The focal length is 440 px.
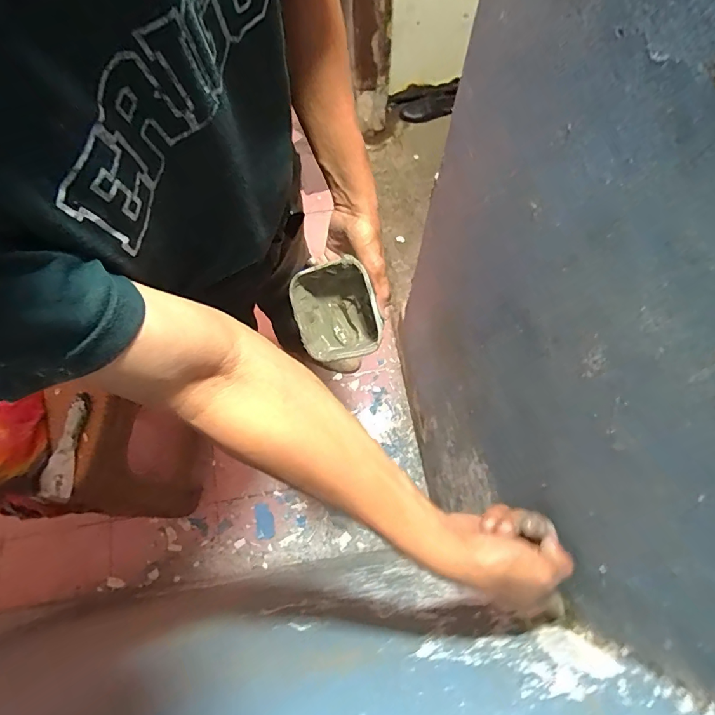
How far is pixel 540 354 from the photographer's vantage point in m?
0.393

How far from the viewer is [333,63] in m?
0.427

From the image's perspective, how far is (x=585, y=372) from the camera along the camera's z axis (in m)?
0.315

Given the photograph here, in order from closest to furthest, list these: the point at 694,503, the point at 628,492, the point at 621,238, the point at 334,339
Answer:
1. the point at 694,503
2. the point at 621,238
3. the point at 628,492
4. the point at 334,339

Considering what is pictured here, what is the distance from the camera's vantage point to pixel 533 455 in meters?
0.440

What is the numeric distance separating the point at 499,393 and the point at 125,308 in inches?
15.92

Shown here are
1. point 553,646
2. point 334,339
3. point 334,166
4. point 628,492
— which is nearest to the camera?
point 628,492

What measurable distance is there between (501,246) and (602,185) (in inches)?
6.55

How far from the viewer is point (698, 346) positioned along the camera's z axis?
0.213 metres

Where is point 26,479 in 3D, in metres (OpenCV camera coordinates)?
(-0.613, 0.226, 0.812)

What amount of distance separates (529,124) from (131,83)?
0.900ft

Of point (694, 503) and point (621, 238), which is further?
point (621, 238)

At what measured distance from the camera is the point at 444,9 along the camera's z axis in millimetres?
1272

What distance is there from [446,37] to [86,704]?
80.75 inches

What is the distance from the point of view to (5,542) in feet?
3.956

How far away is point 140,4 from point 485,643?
523 millimetres

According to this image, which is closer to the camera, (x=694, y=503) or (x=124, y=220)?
(x=694, y=503)

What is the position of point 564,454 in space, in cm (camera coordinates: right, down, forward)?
(17.7, 8.3, 37.5)

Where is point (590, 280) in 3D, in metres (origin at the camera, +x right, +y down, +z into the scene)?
(0.156, -0.052, 0.293)

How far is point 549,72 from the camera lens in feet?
0.974

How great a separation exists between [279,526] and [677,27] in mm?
1223

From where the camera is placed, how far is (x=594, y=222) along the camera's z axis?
0.916ft

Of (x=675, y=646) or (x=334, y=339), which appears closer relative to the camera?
(x=675, y=646)
